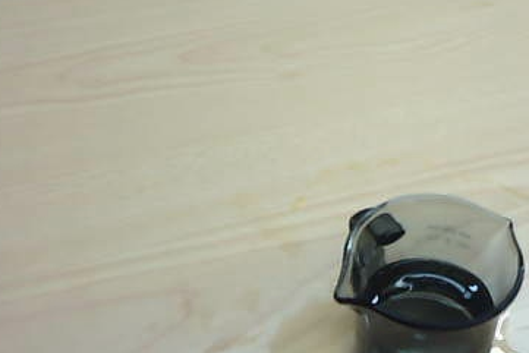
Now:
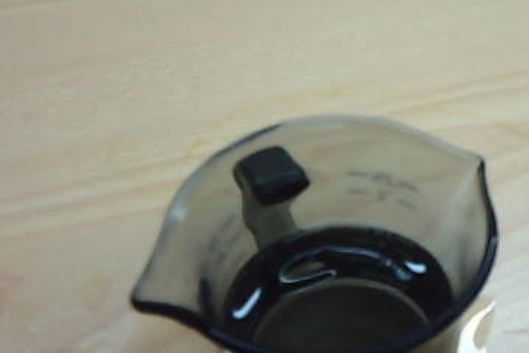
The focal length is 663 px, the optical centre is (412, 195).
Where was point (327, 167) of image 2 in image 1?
[414, 224]
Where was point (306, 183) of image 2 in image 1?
[402, 233]
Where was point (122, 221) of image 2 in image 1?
[257, 254]
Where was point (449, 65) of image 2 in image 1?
[468, 143]
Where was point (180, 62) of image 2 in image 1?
[276, 139]
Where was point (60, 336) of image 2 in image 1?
[233, 328]
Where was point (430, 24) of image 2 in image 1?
[451, 110]
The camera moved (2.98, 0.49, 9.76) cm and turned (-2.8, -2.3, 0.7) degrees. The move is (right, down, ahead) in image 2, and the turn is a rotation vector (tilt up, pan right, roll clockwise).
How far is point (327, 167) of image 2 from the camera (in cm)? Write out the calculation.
In image 1: (414, 224)
Lens distortion: small
Without the rotation = (414, 224) rotated by (2.8, 2.3, -0.7) degrees = (441, 191)
Parallax in x = 441 - 327 = 114 px
Pixels from centre = 441 - 412 = 29 px
Depth = (focal length * move right - pixels from centre * move ahead) / parallax = (663 * 2.98 - 29 * 9.76) / 114 = (1975.74 - 283.04) / 114 = 1692.7 / 114 = 14.8 cm
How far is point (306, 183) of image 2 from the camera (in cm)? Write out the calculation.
In image 1: (402, 233)
Lens distortion: small
Without the rotation = (402, 233) rotated by (2.8, 2.3, -0.7) degrees = (429, 201)
Parallax in x = 429 - 306 = 123 px
Pixels from centre = 429 - 412 = 17 px
Depth = (focal length * move right - pixels from centre * move ahead) / parallax = (663 * 2.98 - 17 * 9.76) / 123 = (1975.74 - 165.92) / 123 = 1809.82 / 123 = 14.7 cm
